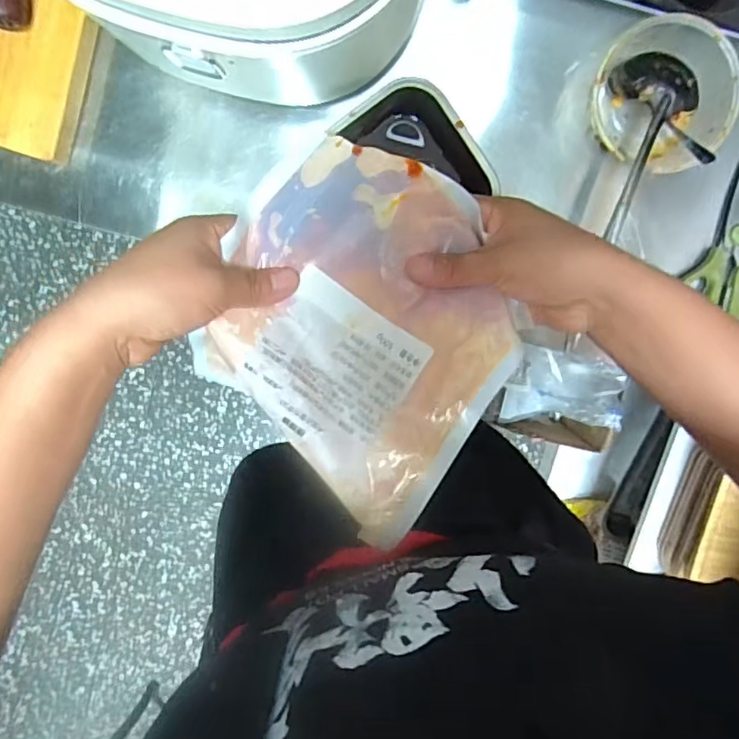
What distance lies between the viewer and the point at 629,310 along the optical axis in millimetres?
312

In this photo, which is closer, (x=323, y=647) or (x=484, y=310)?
(x=323, y=647)

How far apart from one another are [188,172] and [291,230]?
0.688ft

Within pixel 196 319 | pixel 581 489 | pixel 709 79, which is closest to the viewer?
pixel 196 319

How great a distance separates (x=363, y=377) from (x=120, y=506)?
4.001ft

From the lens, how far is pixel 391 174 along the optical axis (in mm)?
341

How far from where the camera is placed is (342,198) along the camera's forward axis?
0.34 m

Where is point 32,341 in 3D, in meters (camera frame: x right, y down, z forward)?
(-0.161, -0.013, 0.272)

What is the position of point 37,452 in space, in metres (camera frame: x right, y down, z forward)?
(-0.159, 0.040, 0.273)

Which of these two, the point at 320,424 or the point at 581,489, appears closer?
the point at 320,424

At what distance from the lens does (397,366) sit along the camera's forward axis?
0.35m

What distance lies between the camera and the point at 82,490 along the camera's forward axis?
1366 mm

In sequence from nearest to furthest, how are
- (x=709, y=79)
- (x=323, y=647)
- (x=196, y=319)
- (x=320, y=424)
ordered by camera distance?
1. (x=323, y=647)
2. (x=196, y=319)
3. (x=320, y=424)
4. (x=709, y=79)

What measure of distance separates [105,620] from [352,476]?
1371mm

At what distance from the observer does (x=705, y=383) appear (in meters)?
0.30

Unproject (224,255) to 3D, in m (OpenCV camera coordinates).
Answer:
(-0.083, -0.066, 0.327)

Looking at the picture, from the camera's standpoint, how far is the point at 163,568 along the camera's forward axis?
4.569ft

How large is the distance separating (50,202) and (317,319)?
30.7 cm

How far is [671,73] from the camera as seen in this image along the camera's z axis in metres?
0.44

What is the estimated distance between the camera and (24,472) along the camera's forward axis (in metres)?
0.27

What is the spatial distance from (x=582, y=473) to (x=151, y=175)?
1088 millimetres

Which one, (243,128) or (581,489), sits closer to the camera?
(243,128)

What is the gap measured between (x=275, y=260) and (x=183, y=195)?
20.6 cm
